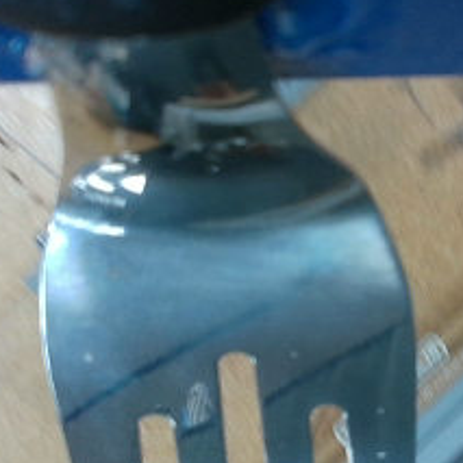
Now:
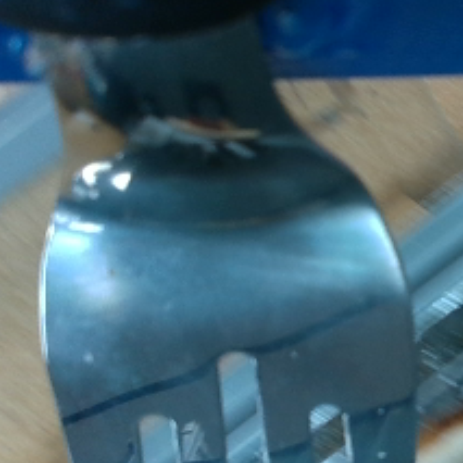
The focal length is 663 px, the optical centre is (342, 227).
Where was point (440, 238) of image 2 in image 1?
out of view
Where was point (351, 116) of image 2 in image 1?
out of view
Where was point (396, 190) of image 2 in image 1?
out of view
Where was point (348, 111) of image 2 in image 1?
out of view
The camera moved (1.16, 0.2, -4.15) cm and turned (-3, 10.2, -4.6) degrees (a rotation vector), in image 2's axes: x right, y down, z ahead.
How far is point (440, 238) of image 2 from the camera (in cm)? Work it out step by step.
Same point in image 1: out of view, so can't triangulate
Estimated depth ≈ 34.0 cm
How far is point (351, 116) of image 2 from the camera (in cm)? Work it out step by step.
Same point in image 1: out of view, so can't triangulate
Estimated depth ≈ 37.2 cm
